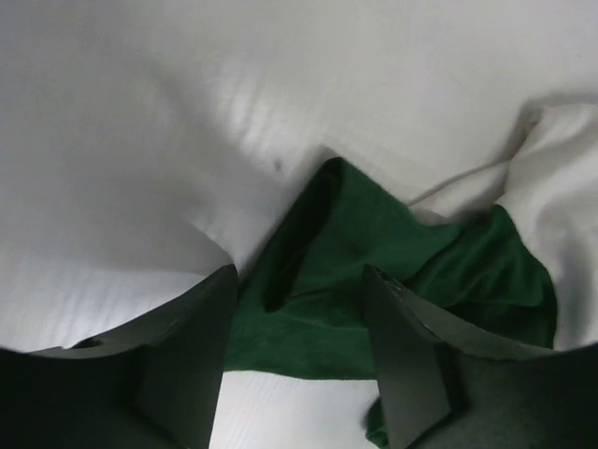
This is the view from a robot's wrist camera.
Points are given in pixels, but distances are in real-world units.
**Question:** So how far is the point at [566, 48] from the point at [506, 121]?
**Answer:** 1.7 in

**Question:** Checking: how far is the point at [506, 121] from my camera right now?
**Answer:** 7.3 in

**Question:** How far off is the point at [499, 197] from whoever took this picture?
**Answer:** 8.3 in

